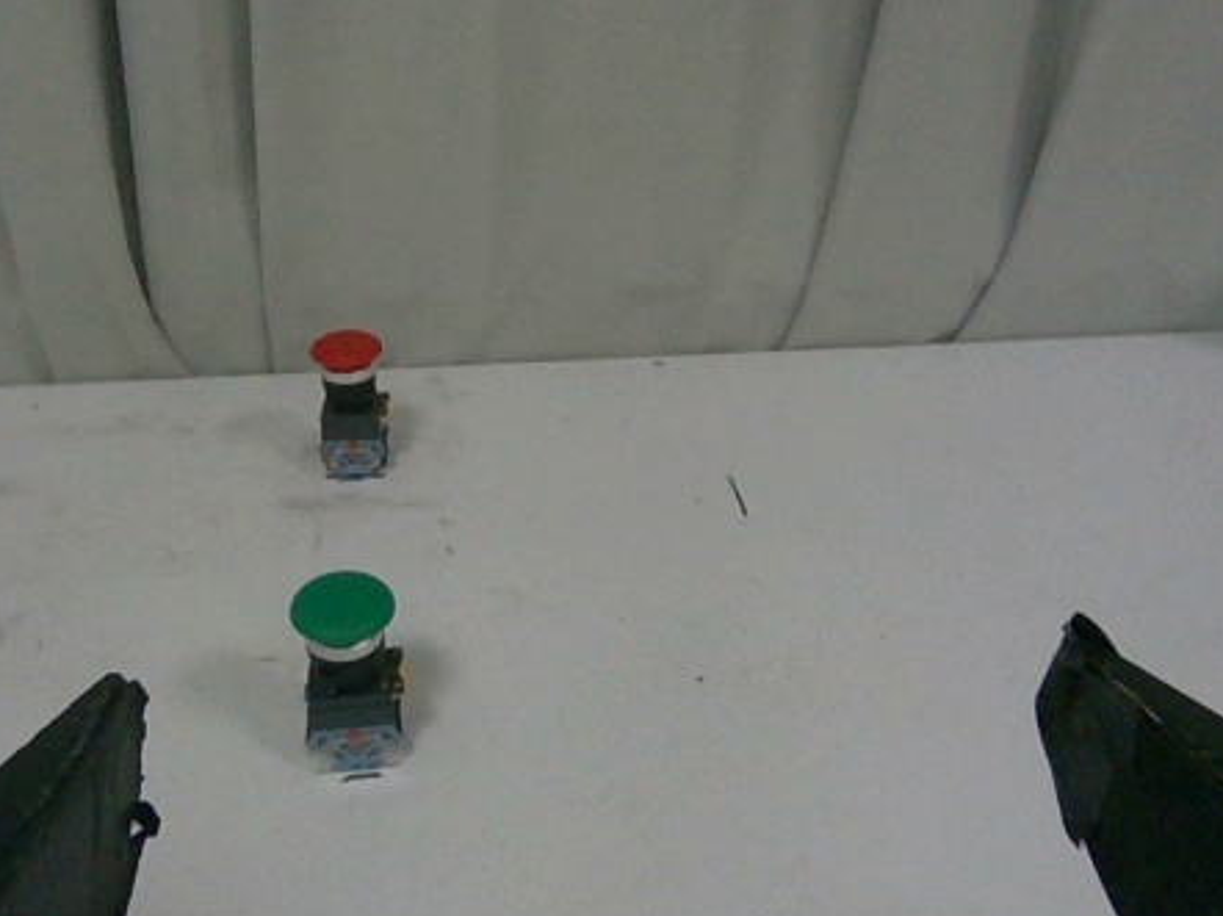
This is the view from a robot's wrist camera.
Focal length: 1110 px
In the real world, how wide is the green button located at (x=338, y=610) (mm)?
Something like 38 mm.
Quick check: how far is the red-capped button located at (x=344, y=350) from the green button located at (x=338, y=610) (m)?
I'd say 0.207 m.
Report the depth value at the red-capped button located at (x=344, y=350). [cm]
Close to 57.9 cm.
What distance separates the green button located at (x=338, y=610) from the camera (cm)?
The green button located at (x=338, y=610) sits about 40.3 cm away.
